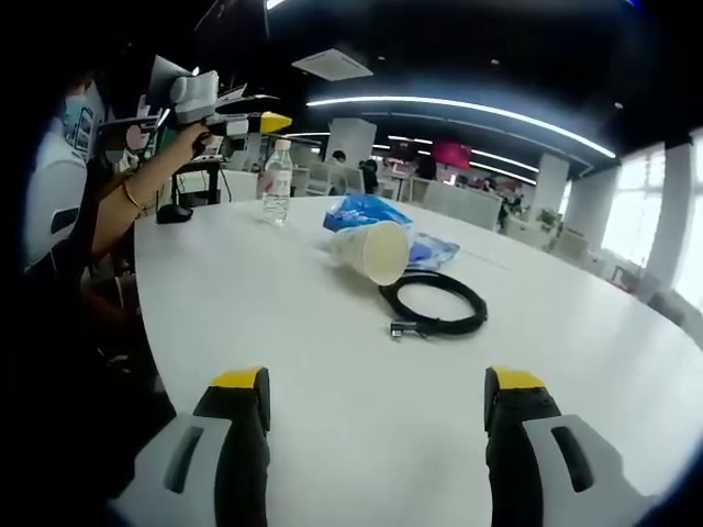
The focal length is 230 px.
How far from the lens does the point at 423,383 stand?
0.536ft

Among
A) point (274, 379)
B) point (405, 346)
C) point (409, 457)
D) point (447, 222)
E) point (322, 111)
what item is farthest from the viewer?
point (322, 111)

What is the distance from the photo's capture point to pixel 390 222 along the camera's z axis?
266 millimetres

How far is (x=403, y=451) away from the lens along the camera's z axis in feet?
0.353

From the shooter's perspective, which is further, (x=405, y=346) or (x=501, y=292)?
(x=501, y=292)

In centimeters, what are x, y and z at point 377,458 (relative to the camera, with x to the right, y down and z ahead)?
(0.2, 11.0, 10.2)

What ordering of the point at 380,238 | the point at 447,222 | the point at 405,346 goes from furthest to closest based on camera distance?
the point at 447,222
the point at 380,238
the point at 405,346

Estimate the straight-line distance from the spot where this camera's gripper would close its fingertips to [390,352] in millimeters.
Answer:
66

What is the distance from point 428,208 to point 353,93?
163.52 inches

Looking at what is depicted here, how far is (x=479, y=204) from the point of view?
1279 millimetres

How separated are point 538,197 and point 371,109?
4.449 meters

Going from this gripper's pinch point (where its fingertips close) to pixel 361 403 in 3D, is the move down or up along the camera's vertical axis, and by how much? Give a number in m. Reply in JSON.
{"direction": "down", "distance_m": 0.036}

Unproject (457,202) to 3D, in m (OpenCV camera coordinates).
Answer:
(0.515, -0.406, 1.340)

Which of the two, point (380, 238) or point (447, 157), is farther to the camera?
point (447, 157)

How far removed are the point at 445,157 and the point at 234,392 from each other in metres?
3.687

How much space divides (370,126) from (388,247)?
5.681 meters

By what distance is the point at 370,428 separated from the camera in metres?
0.121

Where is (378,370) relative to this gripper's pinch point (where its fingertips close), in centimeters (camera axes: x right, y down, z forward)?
(-0.8, 2.5, 4.3)

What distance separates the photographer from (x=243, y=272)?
0.858ft

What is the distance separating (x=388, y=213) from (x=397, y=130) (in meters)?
5.525

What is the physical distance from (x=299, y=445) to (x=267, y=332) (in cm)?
10.6

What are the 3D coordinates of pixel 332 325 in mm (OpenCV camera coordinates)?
(-39, 53, 211)

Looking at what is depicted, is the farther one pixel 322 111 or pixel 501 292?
pixel 322 111

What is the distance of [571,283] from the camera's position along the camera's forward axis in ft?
1.715

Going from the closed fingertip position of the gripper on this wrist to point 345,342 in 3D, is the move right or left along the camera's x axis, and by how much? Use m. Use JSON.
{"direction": "left", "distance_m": 0.036}

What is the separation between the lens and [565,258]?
2.291 m

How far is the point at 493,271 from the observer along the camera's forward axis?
17.91 inches
